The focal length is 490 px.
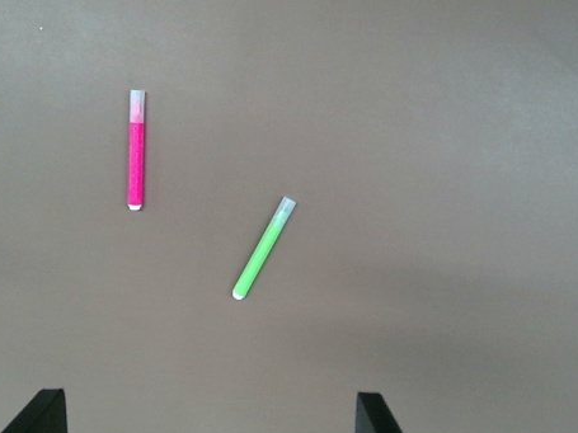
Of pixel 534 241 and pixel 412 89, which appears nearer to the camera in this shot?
pixel 412 89

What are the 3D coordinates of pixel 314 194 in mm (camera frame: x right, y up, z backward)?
(28, 25, -570)

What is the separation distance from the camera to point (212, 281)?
58.0 centimetres

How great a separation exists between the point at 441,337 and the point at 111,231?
417 mm

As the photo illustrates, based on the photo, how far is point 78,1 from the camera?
0.516 m

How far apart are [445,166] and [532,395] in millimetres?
313

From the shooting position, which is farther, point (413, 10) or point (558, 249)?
point (558, 249)

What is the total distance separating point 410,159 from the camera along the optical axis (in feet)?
1.871

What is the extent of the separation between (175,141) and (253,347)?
0.864ft

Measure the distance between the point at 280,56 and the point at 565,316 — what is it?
1.511 ft

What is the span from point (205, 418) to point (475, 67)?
52.4cm

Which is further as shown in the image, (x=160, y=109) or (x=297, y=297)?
(x=297, y=297)

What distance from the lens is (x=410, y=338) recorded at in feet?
1.995

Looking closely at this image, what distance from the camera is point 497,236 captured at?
593 mm

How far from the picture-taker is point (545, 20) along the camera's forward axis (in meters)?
0.554

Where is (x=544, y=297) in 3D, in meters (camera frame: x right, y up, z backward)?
(0.305, -0.098, -0.610)

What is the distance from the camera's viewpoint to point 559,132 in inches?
22.69

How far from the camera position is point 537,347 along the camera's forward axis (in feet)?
2.038

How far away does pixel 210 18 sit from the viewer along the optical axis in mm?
529

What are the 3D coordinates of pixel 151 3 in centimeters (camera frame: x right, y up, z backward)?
(-14.8, 23.0, -52.2)

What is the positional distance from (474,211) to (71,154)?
46.8cm
